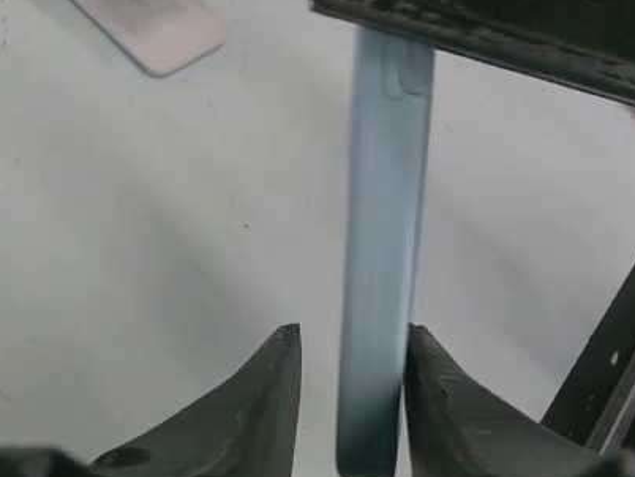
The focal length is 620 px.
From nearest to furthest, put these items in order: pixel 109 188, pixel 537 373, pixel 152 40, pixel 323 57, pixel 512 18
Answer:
1. pixel 512 18
2. pixel 109 188
3. pixel 537 373
4. pixel 152 40
5. pixel 323 57

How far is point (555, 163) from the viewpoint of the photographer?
47.6 cm

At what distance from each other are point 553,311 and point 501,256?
0.052 metres

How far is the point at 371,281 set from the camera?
10.5 cm

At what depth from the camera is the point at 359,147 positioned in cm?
10.0

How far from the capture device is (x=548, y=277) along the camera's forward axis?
0.423 metres

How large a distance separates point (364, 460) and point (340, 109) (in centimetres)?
34.8

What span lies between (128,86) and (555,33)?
35.6cm

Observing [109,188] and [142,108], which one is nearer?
[109,188]

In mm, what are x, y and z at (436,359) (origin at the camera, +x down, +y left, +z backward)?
(22, -22, -113)

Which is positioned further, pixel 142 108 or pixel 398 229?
pixel 142 108

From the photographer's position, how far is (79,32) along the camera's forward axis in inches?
15.95

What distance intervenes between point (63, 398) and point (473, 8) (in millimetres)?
284

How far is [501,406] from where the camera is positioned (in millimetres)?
89

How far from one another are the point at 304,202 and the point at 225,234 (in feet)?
0.184

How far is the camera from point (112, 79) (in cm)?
39.6

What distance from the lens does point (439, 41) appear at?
87mm

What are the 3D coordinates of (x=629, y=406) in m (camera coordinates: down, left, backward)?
(0.110, -0.204, -0.386)

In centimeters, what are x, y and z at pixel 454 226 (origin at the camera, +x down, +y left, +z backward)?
(-0.8, -9.4, -41.9)

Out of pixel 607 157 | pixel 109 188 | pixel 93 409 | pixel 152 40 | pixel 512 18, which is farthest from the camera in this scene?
pixel 607 157

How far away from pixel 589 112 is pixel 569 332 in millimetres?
215

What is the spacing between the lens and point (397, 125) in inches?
3.82

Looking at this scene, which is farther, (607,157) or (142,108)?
(607,157)
